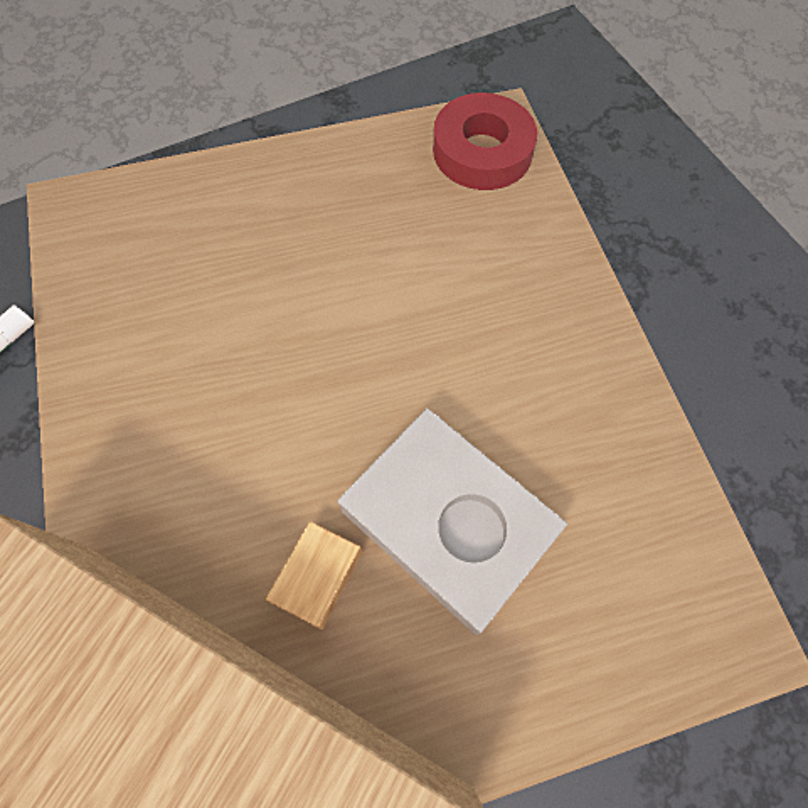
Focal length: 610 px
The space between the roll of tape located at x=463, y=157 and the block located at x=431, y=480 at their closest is 178mm.
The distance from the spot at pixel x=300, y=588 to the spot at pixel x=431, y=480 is 83mm.
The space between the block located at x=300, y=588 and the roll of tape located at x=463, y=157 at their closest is 252mm.
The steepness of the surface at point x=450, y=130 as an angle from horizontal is 0 deg.
